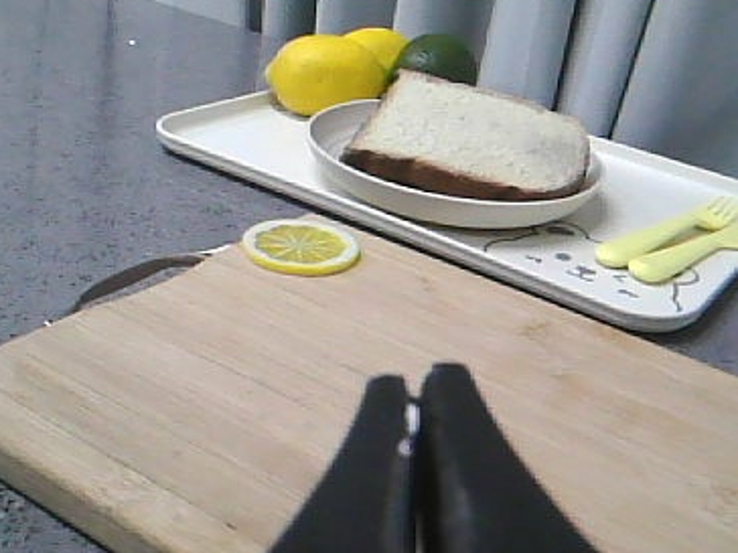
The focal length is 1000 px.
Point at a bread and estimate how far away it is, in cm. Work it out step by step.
Location: (440, 136)
Edges: (369, 117), (584, 172)
Size in the image = sqrt((584 - 369)^2 + (172 - 117)^2) = 222 px
True size ≈ 13.5 cm
Distance from the camera = focal length * true size / size in the image = 1000 * 13.5 / 222 = 60.8 cm
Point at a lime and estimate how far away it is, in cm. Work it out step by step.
Location: (445, 55)
Edges: (400, 53), (475, 61)
Size in the image = sqrt((475 - 400)^2 + (61 - 53)^2) = 75 px
True size ≈ 5.8 cm
Distance from the camera = focal length * true size / size in the image = 1000 * 5.8 / 75 = 77.3 cm
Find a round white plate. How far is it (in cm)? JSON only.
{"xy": [331, 126], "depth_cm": 68.0}
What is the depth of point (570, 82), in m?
0.84
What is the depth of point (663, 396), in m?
0.42
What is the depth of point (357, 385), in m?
0.40
